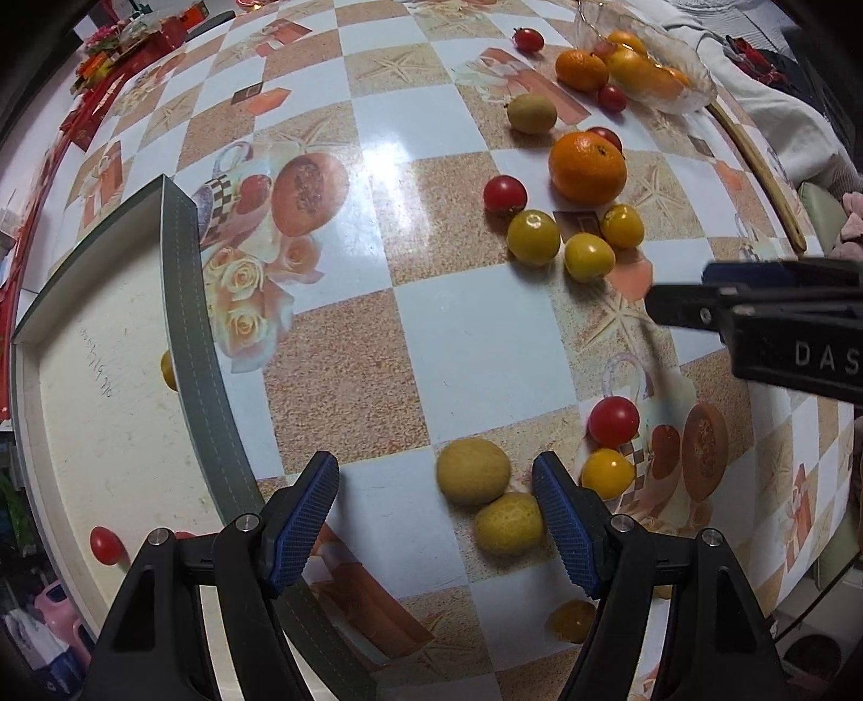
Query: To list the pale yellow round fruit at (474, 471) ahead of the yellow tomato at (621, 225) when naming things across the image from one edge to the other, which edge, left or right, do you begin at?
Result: Left
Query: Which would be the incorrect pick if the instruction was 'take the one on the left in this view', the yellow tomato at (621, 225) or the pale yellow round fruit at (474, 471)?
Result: The yellow tomato
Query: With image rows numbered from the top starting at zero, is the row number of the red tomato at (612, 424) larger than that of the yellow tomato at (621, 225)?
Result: Yes
